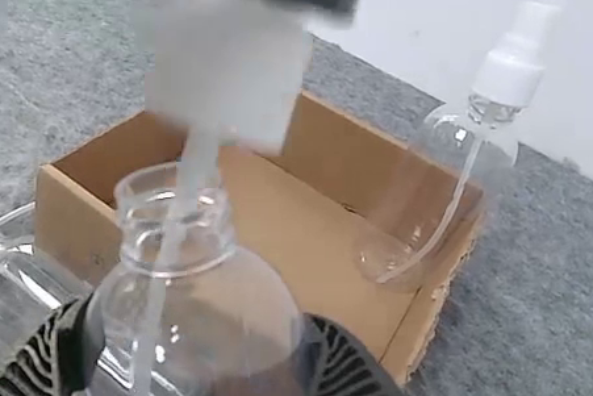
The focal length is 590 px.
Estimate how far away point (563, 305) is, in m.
0.32
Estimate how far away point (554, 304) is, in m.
0.32
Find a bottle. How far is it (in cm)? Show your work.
Location: (455, 166)
Opposite edges: (424, 119), (511, 172)
Apparent size = sqrt((511 - 424)**2 + (172 - 119)**2) = 102 px
Actual size ~ 4.5 cm
Depth = focal length * actual size / apparent size = 590 * 4.5 / 102 = 26.0 cm
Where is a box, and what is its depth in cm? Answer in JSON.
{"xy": [304, 199], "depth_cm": 34.3}
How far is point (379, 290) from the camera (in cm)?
30.6
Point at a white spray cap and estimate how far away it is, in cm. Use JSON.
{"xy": [510, 70], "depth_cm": 23.1}
